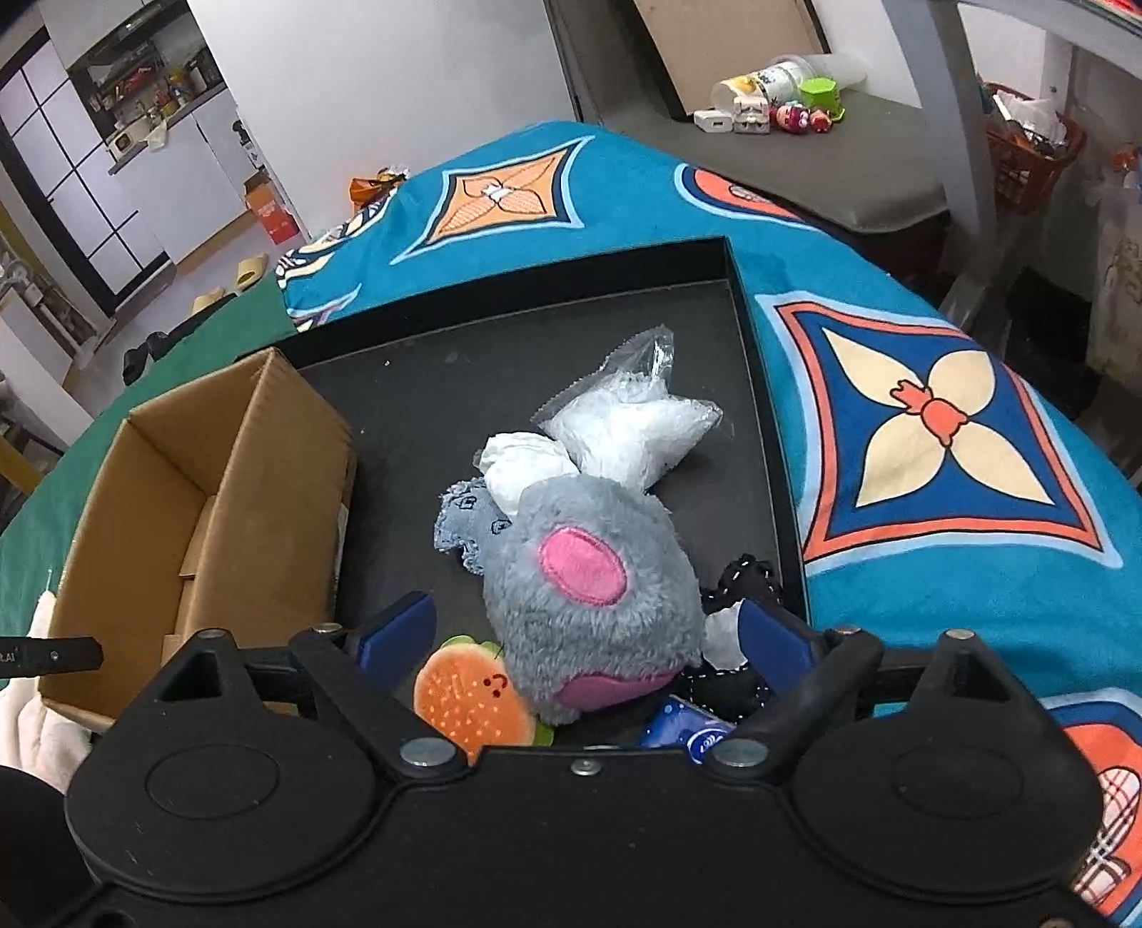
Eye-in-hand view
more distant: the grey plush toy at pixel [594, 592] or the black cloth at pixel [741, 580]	black cloth
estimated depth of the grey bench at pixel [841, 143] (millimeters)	490
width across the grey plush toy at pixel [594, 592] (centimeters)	6
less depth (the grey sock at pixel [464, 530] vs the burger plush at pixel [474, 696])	burger plush
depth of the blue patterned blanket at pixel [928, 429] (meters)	0.23
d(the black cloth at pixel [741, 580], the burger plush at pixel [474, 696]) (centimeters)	11
